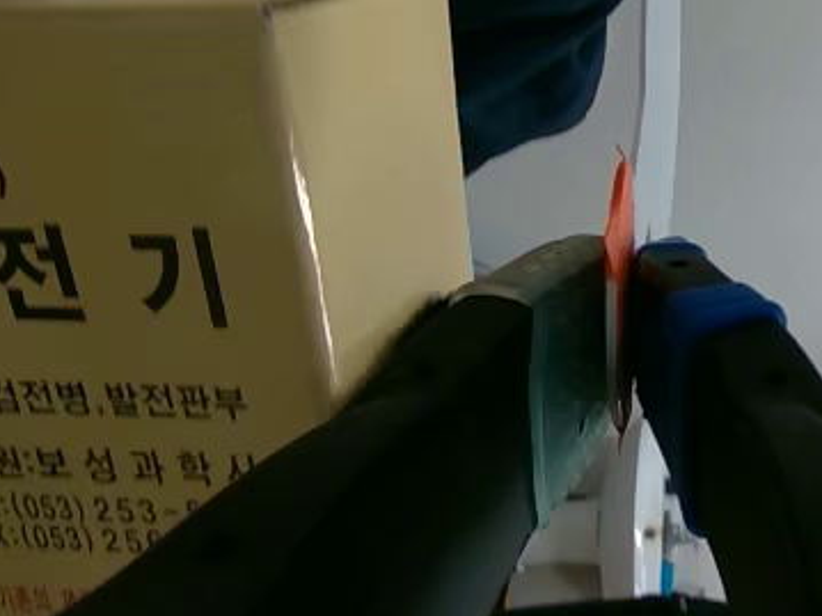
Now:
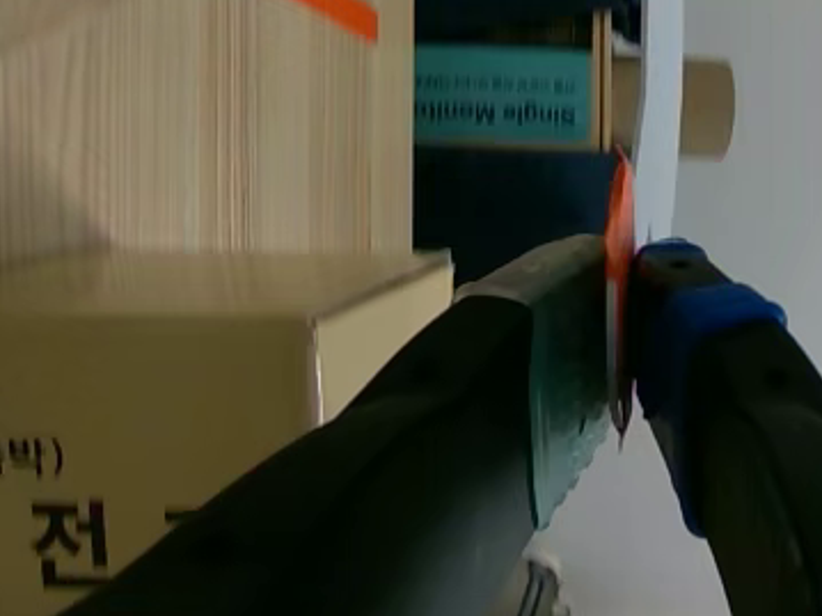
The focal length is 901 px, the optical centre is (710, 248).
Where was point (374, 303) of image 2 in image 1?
[350, 1]
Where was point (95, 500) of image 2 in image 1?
[50, 225]
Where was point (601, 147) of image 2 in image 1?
out of view
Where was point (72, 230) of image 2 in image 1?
out of view
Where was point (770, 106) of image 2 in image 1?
out of view
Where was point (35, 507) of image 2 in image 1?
out of view
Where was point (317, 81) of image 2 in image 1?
out of view
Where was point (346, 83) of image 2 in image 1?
out of view
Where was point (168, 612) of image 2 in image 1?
on the gripper
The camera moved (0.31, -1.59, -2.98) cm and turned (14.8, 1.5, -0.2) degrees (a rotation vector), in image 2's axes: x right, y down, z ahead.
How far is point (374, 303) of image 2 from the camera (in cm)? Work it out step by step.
Match in image 1: (350, 1)
Lens distortion: small
Corrected for the turn = (350, 1) rotated by (-14.8, -1.5, 0.2) degrees = (336, 237)
Disparity in y = 237 - 303 = -66 px
Pixels from centre = 237 - 248 = -11 px
Depth = (focal length * move down - pixels from centre * move ahead) / disparity = (901 * (-1.59) - (-11) * (-2.98)) / (-66) = (-1432.59 - 32.78) / (-66) = -1465.37 / (-66) = 22.2 cm
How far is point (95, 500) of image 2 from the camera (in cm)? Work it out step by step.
Match in image 1: (50, 225)
Lens distortion: too large to triangulate
Estimated depth: about 18.4 cm
